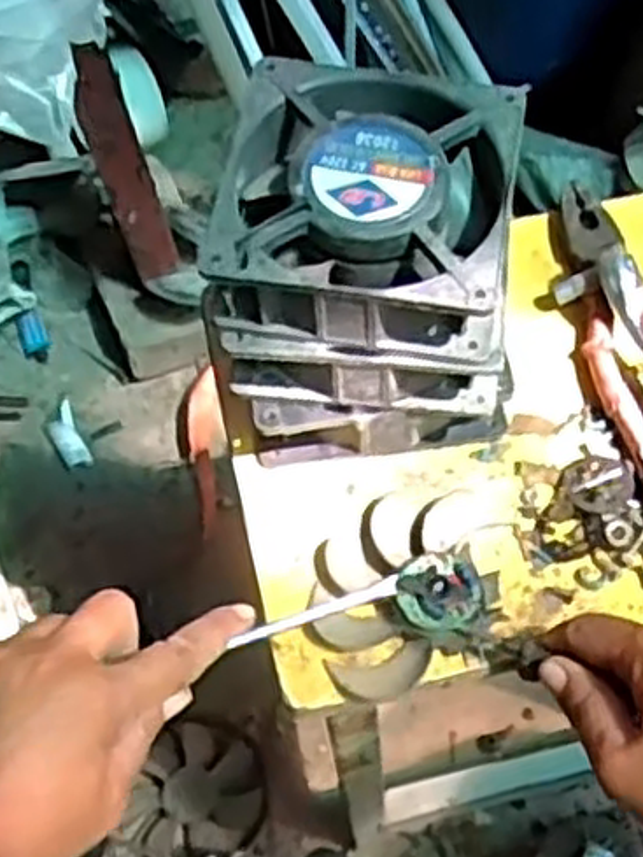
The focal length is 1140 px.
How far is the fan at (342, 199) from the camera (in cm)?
48.4
